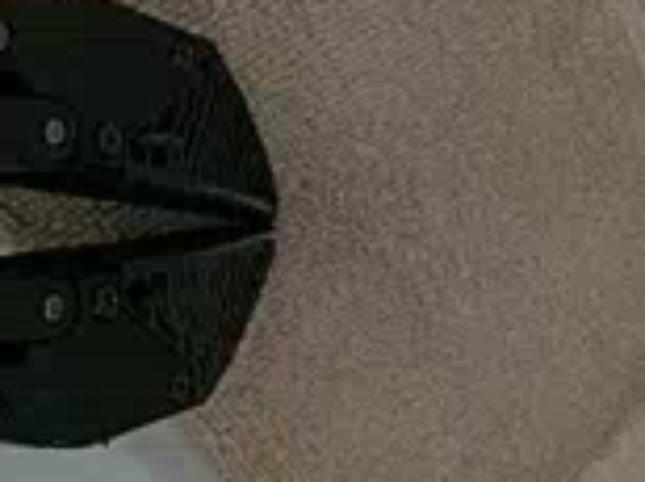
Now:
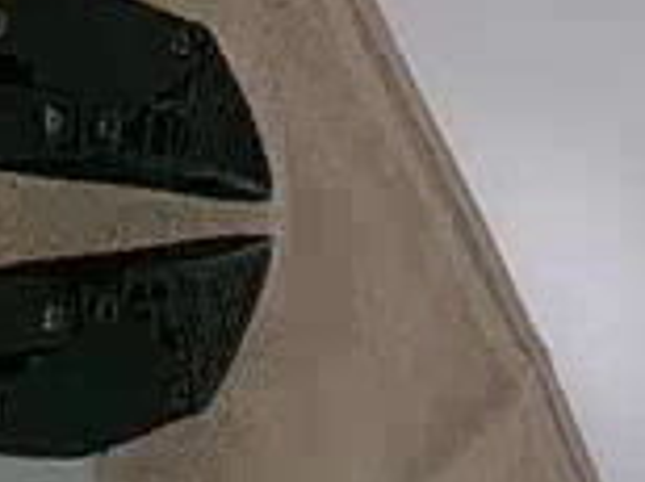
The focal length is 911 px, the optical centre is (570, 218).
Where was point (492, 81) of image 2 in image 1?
out of view
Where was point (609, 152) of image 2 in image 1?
out of view
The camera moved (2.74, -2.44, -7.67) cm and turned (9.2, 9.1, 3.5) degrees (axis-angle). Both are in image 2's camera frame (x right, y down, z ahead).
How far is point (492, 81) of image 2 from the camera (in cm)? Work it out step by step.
In image 1: out of view, so can't triangulate
Depth ≈ 37.2 cm
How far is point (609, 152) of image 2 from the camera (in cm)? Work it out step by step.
In image 1: out of view, so can't triangulate
Depth ≈ 41.5 cm
